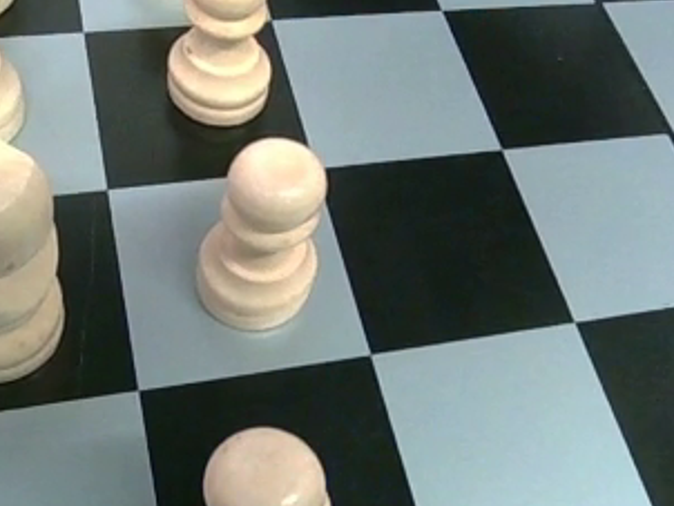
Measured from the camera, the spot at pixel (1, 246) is 82 mm away.
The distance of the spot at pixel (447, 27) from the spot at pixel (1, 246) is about 98 mm.
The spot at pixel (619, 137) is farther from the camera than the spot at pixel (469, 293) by 22 mm.
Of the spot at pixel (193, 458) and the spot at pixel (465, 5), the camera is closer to the spot at pixel (193, 458).
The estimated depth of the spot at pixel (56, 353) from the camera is 110 mm.
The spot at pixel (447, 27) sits 156 mm from the camera.
